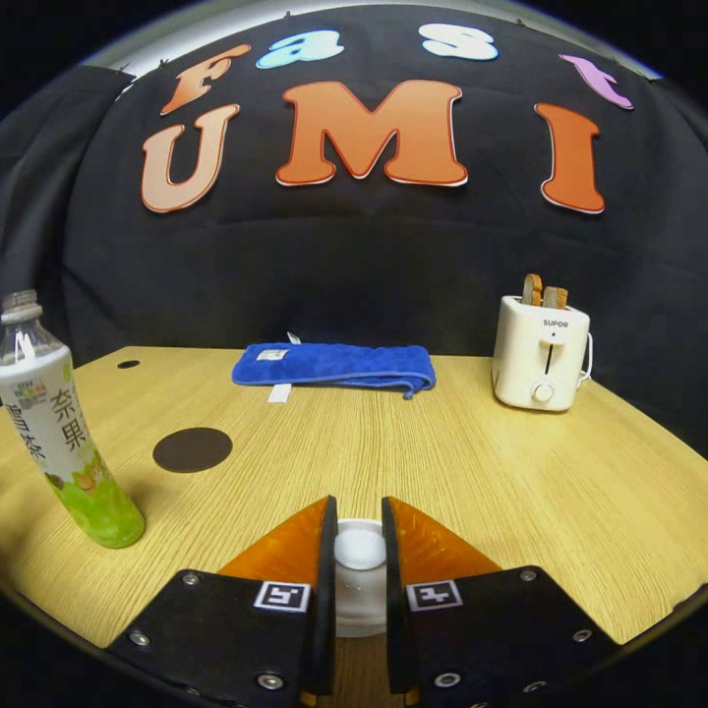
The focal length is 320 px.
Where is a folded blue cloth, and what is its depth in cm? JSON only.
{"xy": [332, 364], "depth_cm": 55.3}
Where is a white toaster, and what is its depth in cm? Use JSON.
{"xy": [541, 352], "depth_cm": 39.5}
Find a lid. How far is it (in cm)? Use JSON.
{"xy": [360, 547], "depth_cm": 11.6}
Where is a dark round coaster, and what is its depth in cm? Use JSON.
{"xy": [193, 448], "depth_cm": 32.0}
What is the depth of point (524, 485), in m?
0.262
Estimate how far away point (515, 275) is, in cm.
58.1
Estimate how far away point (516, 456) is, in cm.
31.5
